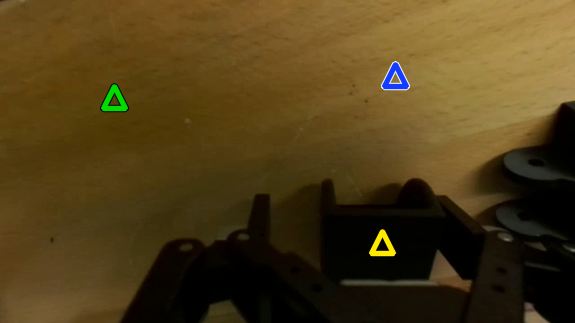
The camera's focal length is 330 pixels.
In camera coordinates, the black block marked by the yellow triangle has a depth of 13.9 cm.
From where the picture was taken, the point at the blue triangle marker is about 13.9 cm away.
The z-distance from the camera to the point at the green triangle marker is 15.1 cm.
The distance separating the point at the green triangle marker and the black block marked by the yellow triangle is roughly 13.6 cm.
